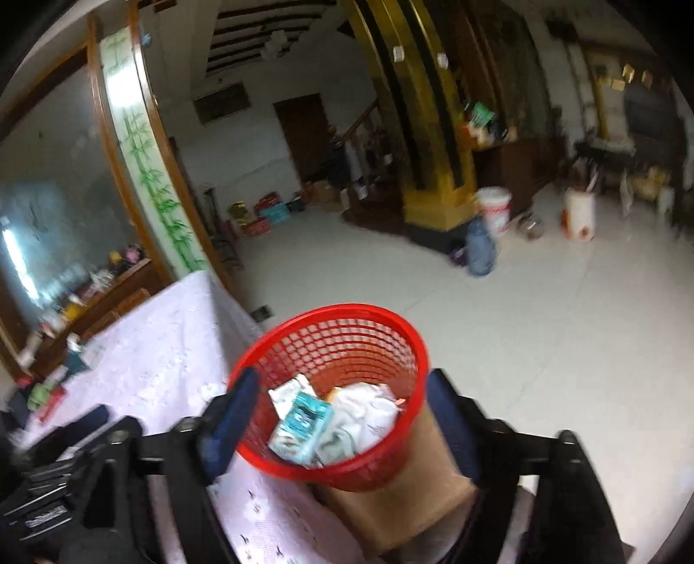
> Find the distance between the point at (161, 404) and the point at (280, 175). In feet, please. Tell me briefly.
About 15.6 ft, straight-line.
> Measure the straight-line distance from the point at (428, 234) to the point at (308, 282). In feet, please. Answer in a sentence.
I get 3.4 ft.
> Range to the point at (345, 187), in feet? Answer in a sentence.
Its depth is about 10.4 ft.
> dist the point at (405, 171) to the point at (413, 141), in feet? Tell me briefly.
roughly 0.9 ft
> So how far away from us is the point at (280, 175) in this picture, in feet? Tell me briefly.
Close to 14.3 ft.
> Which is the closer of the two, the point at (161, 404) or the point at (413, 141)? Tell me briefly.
The point at (161, 404), it seems.
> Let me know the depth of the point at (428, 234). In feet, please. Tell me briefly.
Somewhere near 6.4 ft.
